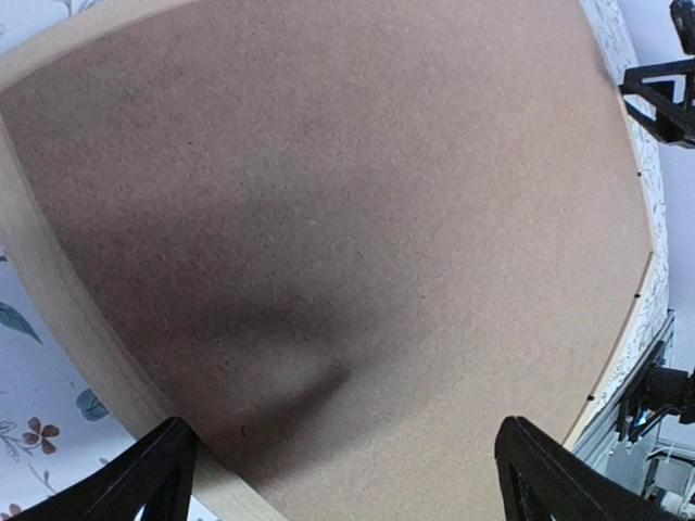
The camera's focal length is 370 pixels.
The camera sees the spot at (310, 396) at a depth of 0.127 m.
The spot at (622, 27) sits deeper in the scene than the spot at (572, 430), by 0.164 m.
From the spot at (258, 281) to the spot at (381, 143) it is 0.073 m.
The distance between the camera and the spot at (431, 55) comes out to 0.159 m.
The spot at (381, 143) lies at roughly 0.144 m from the camera.
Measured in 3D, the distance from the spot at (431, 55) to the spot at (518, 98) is 0.071 m.
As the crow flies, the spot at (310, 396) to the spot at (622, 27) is 0.667 m.
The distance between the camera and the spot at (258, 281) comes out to 0.120 m.
